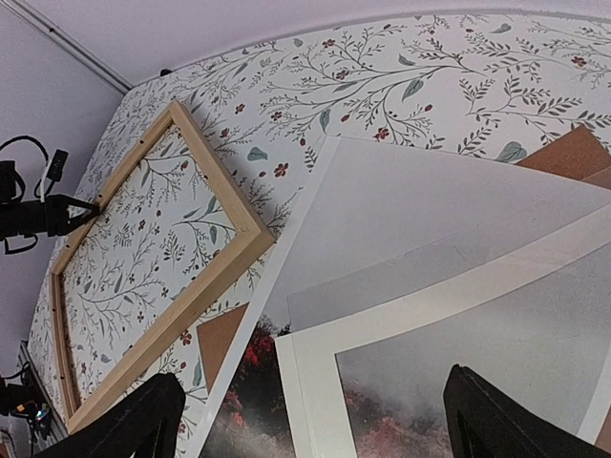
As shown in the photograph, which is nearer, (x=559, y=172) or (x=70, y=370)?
(x=559, y=172)

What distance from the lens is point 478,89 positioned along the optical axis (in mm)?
253

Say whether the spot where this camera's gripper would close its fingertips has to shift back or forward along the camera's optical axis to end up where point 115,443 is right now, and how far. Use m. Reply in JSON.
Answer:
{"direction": "back", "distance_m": 0.038}

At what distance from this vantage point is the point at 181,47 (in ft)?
1.81

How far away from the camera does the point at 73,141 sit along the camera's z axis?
2.168 ft

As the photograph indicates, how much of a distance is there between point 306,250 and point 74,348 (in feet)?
1.47

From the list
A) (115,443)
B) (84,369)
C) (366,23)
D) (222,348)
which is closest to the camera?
(115,443)

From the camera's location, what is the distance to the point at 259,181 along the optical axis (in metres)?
0.34

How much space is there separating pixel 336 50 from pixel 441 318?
330mm

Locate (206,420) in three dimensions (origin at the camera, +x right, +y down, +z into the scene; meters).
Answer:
(-0.095, 0.182, 0.260)

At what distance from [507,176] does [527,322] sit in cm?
11.1

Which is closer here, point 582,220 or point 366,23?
point 582,220

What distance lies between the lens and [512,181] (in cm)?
21.3

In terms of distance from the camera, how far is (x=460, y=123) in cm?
25.1

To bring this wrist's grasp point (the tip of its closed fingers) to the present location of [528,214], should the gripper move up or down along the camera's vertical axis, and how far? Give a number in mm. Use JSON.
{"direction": "up", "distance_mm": 62}

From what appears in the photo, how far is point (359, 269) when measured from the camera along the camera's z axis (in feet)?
0.81

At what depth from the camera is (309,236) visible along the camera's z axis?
0.925 ft

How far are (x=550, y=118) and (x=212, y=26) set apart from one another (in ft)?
1.73

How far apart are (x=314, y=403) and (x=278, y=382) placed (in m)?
0.04

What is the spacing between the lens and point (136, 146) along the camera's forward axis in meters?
0.49

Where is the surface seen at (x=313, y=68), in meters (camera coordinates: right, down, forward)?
(0.008, -0.196, 0.370)

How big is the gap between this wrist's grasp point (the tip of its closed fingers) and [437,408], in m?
0.14

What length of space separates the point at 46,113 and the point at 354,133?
30.01 inches

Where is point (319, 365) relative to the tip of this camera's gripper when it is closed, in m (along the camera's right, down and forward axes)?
(0.008, 0.053, 0.139)

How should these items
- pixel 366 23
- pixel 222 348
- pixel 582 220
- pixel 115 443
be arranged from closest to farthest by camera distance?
pixel 115 443
pixel 582 220
pixel 222 348
pixel 366 23

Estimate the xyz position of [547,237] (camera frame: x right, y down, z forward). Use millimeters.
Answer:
(170, 7, 187)

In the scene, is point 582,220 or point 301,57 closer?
point 582,220
